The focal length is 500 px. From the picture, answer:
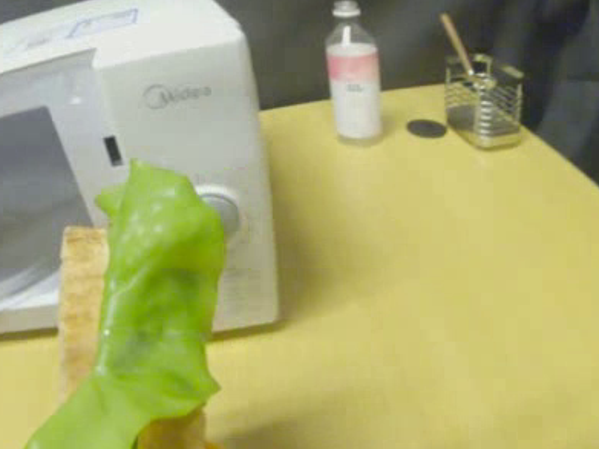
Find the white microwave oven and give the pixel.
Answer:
(3,170)

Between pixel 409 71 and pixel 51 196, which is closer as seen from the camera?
pixel 51 196

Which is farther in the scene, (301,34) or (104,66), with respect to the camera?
(301,34)

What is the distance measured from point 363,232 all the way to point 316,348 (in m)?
0.15

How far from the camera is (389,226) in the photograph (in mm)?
476

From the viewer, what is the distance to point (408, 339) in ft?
1.21

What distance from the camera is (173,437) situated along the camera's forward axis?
10.5 centimetres

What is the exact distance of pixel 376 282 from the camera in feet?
1.37

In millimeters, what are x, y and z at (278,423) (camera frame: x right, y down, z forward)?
(-7, 155, 313)

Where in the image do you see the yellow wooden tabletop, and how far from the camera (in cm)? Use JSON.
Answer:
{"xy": [494, 324], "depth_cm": 37.5}

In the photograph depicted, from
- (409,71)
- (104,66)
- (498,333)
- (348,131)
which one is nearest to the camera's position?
(104,66)

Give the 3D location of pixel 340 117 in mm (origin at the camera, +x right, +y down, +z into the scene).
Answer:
(56, -146, 584)

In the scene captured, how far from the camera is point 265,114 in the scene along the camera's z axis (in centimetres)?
67.5

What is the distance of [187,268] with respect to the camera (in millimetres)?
115

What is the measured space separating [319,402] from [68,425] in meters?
0.26

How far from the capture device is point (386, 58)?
0.67 meters

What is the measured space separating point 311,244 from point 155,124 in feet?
0.80

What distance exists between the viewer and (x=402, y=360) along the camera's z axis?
0.35 m

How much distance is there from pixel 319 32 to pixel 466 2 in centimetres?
24.5
